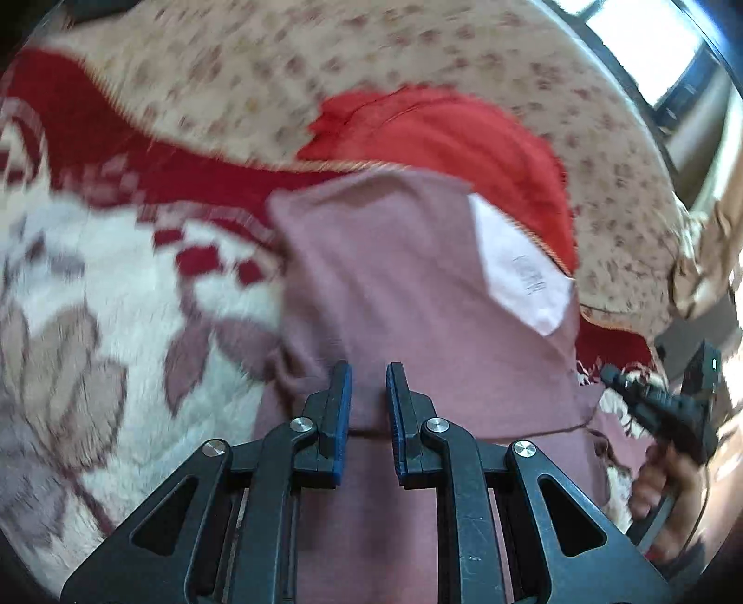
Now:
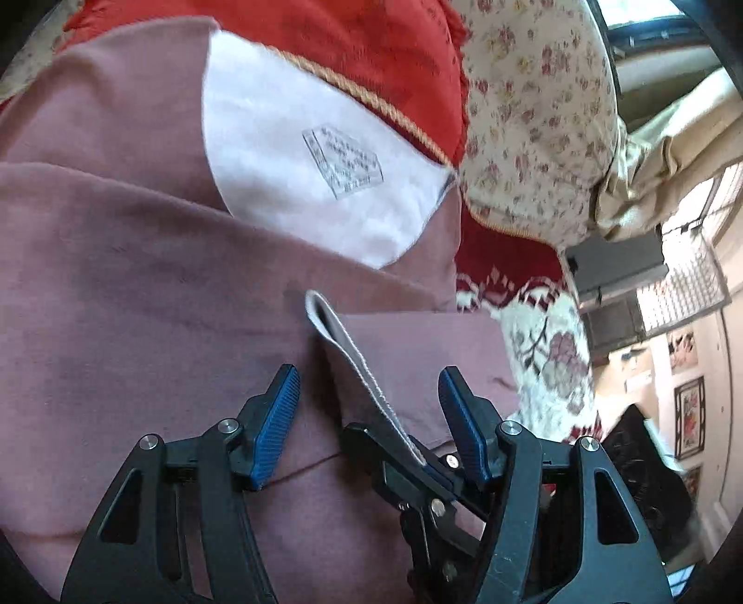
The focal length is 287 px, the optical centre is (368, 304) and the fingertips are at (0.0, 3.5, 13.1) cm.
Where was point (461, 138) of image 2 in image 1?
[573, 256]
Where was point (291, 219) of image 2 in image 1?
[512, 303]
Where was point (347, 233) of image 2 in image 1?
[531, 315]
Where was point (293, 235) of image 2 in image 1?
[513, 311]
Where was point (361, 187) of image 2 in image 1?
[536, 290]
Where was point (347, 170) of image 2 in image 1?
[531, 281]
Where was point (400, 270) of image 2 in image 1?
[555, 339]
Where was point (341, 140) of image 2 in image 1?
[527, 263]
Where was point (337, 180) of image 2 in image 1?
[527, 286]
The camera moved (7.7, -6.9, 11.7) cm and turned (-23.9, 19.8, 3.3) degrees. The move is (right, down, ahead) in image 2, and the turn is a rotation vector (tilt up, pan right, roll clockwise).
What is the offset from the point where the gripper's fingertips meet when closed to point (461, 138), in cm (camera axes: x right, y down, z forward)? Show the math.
In image 1: (573, 256)
Lens distortion: too large to triangulate
Depth by eye ≈ 23.6 cm
Right of the camera ≈ 9.1 cm
Down from the camera ≈ -16.2 cm
From the fingertips = (right, down, depth) - fingertips = (9.1, -16.2, 23.6) - (0.0, 3.5, 13.1) = (9.1, -19.7, 10.5) cm
Would the fingertips close on that exact spot? no
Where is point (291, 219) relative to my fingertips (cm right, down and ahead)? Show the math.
In image 1: (512, 303)
Lens distortion: too large to triangulate
Depth by eye ≈ 12.6 cm
Right of the camera ≈ -3.6 cm
Down from the camera ≈ -4.0 cm
From the fingertips = (right, down, depth) - fingertips = (-3.6, -4.0, 12.6) - (0.0, 3.5, 13.1) = (-3.6, -7.5, -0.5) cm
Would the fingertips close on that exact spot? no
